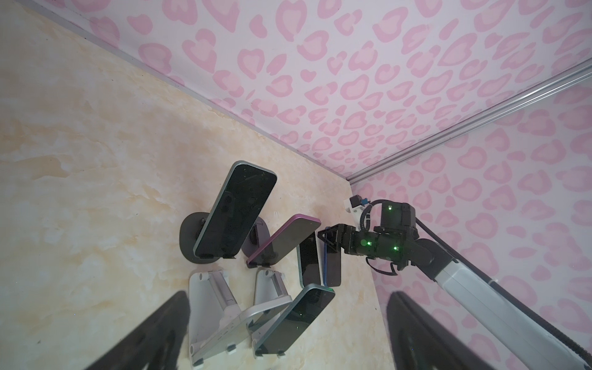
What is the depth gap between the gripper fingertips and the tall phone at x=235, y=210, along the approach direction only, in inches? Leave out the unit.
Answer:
7.1
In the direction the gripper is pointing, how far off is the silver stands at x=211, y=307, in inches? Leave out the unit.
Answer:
5.9
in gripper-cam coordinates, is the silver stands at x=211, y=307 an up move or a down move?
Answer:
down
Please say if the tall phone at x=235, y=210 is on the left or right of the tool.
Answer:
left
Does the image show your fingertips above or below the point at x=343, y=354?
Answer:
above
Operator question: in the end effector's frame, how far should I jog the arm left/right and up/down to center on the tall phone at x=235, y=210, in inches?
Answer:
left by 2.7 and down by 2.7
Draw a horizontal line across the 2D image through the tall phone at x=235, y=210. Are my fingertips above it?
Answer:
no
